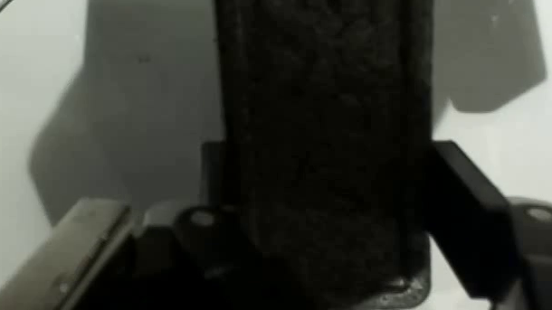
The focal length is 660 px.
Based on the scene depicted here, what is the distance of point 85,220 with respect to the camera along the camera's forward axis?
116mm

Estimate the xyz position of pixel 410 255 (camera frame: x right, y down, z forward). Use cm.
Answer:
(3.2, 2.4, 16.4)

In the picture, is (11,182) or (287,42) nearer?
(287,42)

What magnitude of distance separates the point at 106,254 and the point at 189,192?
0.373ft

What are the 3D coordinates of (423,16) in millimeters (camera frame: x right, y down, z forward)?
(33, -31, 152)

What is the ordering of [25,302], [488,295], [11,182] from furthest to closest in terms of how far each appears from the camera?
[11,182] → [488,295] → [25,302]

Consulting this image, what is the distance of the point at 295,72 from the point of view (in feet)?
0.499

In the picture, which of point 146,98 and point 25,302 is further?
point 146,98

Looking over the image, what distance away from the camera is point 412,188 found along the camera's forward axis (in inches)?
6.26

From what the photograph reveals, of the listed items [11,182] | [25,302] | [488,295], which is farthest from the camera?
[11,182]

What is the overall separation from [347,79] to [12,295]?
0.087 m

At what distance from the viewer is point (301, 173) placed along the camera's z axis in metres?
0.157

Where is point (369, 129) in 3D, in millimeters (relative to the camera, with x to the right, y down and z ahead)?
(21, -6, 155)

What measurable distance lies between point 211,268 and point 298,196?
0.188 ft

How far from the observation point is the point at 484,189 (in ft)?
0.470

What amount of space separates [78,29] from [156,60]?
1.22 inches

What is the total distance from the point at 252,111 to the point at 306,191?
0.075 ft

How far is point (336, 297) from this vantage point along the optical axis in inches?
6.63

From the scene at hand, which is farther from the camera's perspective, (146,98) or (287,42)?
(146,98)

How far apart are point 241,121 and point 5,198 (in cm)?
11.0

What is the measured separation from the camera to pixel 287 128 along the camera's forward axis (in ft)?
0.507

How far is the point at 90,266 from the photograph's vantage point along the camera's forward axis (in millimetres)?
105

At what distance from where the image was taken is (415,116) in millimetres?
157
